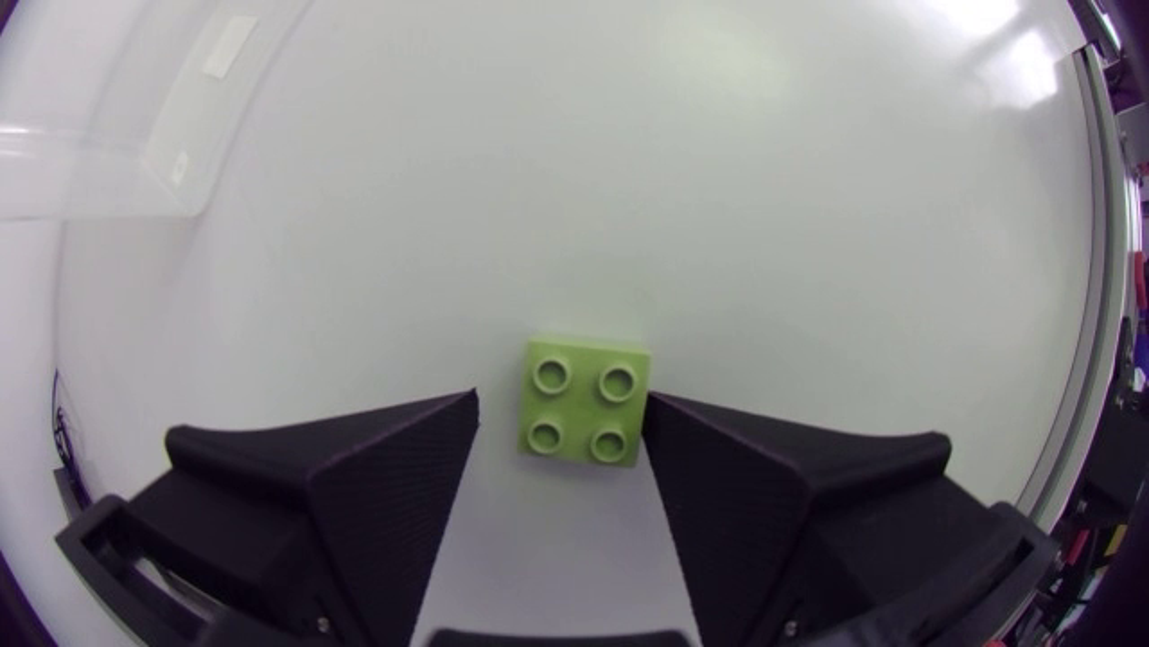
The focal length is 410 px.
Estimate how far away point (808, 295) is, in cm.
10.8
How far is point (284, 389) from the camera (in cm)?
13.5
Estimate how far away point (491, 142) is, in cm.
12.2
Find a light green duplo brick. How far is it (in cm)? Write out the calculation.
Pixel: (584, 403)
Endpoints: (522, 390), (643, 406)
Apparent span = √((643 − 522)² + (406 − 390)²) = 122 px
Physical span ≈ 3.1 cm
Distance = focal length × physical span / apparent span = 410 × 3.1 / 122 = 10.4 cm
